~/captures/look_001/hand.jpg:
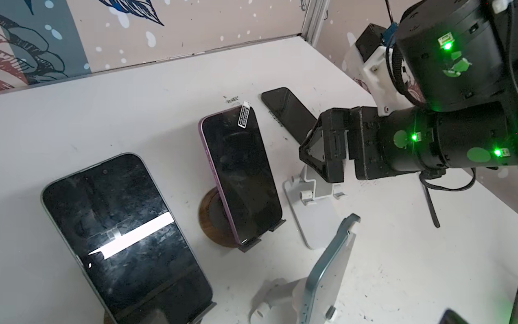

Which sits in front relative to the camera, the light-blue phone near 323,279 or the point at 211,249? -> the light-blue phone near 323,279
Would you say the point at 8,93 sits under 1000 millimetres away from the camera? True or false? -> true
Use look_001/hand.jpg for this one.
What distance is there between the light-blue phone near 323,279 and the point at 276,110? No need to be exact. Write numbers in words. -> three hundred ninety-seven millimetres
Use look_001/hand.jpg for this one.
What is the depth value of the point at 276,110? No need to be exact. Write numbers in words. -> five hundred thirty-eight millimetres
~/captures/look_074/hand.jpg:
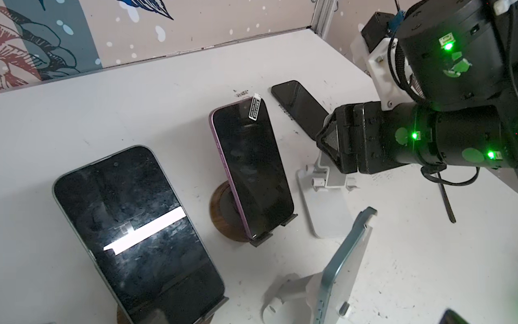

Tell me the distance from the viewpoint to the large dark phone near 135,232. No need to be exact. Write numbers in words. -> two hundred thirty-four millimetres
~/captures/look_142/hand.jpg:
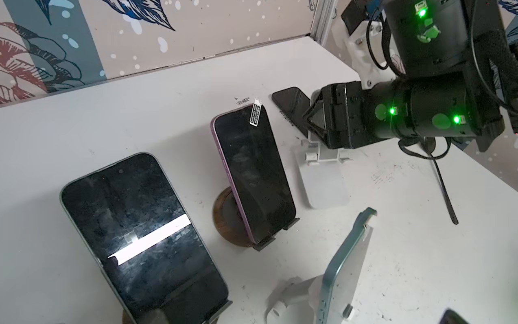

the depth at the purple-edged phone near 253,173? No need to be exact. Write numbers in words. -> three hundred nineteen millimetres
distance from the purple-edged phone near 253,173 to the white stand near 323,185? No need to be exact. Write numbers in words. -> one hundred sixty-one millimetres
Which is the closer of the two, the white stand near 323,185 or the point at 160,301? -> the point at 160,301
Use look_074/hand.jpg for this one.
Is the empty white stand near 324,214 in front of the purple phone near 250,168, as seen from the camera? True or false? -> false
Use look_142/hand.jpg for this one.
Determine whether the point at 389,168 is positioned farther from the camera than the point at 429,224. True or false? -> true
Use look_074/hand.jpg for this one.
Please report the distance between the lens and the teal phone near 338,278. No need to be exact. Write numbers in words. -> one hundred seventy-two millimetres
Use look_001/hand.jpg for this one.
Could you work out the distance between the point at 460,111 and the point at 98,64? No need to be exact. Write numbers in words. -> five hundred seventy-nine millimetres
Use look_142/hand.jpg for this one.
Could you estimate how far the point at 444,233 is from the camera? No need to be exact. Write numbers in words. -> four hundred one millimetres
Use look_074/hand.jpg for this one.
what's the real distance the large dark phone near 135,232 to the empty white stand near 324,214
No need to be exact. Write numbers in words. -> two hundred fifty millimetres
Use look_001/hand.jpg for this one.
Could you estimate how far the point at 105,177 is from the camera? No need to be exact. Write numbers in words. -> two hundred forty millimetres
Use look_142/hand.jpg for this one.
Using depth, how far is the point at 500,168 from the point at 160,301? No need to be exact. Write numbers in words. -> seven hundred fifteen millimetres
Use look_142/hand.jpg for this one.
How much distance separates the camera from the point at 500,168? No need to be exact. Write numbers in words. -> five hundred fifty-four millimetres
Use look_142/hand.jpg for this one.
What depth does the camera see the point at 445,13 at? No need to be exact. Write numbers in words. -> one hundred seventy-two millimetres
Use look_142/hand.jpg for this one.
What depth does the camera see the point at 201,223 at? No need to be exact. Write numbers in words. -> three hundred sixty-nine millimetres
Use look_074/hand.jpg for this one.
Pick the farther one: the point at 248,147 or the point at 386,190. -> the point at 386,190
